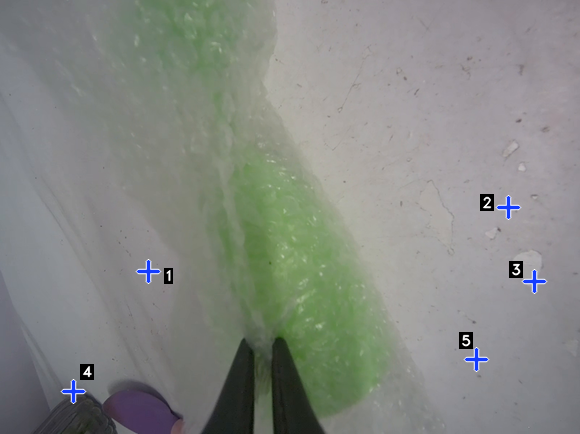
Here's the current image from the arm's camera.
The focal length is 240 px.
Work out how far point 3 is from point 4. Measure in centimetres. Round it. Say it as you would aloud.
Fifty-seven centimetres.
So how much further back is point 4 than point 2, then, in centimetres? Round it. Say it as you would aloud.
Twenty-three centimetres.
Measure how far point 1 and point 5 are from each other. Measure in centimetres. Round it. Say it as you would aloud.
Twenty-six centimetres.
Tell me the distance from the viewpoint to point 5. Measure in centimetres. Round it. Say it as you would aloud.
Sixteen centimetres.
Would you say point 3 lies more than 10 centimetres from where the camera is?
Yes.
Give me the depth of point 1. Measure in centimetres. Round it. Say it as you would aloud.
Twenty-three centimetres.
